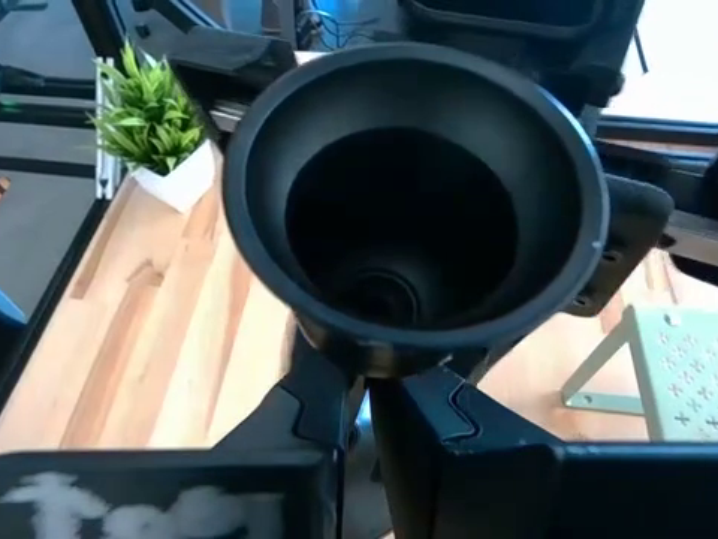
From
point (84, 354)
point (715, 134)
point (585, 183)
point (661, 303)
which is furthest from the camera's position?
point (715, 134)

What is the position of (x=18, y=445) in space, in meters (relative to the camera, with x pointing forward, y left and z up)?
(0.386, 0.287, -0.149)

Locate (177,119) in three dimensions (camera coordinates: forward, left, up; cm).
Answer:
(43.2, 16.7, 13.8)

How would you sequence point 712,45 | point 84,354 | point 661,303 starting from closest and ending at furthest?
point 84,354 < point 661,303 < point 712,45

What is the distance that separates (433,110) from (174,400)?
40.0 cm

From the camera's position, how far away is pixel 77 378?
420 millimetres

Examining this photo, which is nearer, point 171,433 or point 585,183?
point 585,183

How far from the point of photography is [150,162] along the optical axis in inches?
17.88

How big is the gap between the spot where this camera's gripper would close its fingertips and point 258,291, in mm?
379

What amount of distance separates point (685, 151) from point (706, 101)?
0.107m

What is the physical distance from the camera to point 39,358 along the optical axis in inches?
16.90

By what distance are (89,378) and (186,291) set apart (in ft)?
0.385

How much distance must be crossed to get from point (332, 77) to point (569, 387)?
1.298ft

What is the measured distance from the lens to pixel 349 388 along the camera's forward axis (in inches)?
3.05

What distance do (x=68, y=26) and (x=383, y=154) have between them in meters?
2.827

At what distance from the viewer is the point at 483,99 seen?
0.076 metres

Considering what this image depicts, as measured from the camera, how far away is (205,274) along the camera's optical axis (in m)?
0.483

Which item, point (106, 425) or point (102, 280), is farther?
point (102, 280)

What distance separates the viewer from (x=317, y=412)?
0.066 metres

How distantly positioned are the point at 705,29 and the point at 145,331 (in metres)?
0.824

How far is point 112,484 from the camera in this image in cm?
3.2

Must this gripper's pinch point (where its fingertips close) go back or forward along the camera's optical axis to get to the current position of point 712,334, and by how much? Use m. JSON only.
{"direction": "forward", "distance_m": 0.195}

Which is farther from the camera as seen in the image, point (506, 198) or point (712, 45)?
point (712, 45)

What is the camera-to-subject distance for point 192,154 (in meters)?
0.478

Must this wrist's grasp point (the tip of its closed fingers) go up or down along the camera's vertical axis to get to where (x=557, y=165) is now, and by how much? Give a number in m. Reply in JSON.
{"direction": "up", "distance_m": 0.033}

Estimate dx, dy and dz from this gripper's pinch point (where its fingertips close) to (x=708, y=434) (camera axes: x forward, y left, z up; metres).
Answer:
(0.163, -0.183, -0.070)

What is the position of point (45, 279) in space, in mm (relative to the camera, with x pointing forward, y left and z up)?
(478, 326, -10)
